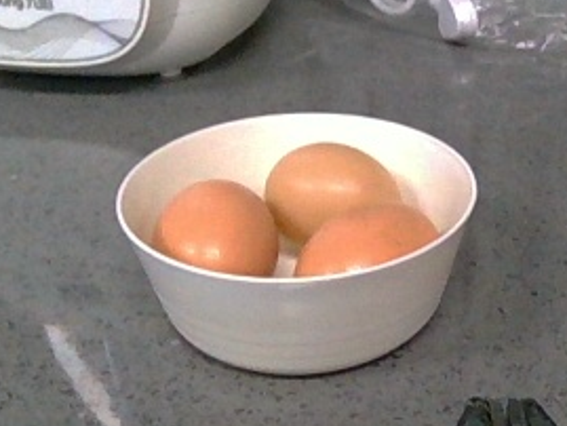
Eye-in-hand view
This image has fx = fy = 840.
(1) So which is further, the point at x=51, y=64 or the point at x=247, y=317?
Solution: point at x=51, y=64
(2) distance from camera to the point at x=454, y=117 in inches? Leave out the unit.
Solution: 18.0
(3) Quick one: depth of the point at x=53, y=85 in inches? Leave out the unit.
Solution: 20.4
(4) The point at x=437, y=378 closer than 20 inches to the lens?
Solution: Yes.
